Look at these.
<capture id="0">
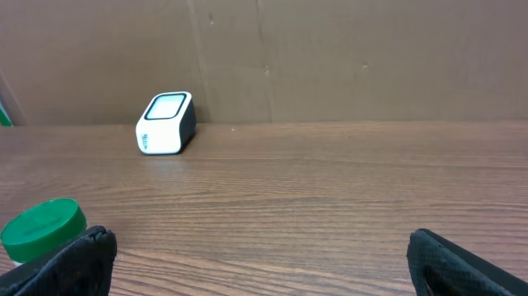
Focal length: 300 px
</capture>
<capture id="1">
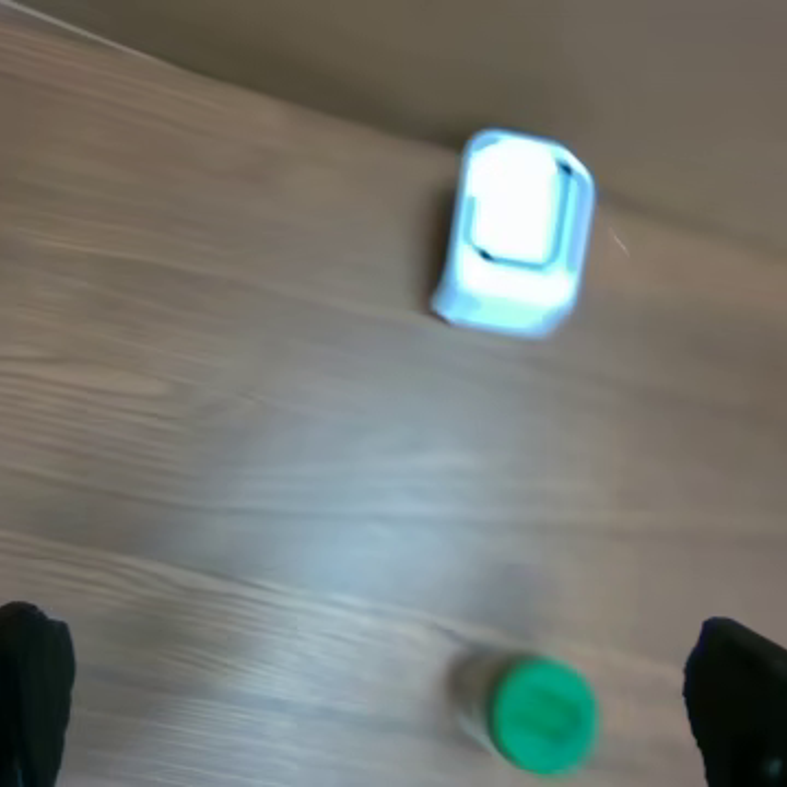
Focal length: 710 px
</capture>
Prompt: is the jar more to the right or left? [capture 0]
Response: Left.

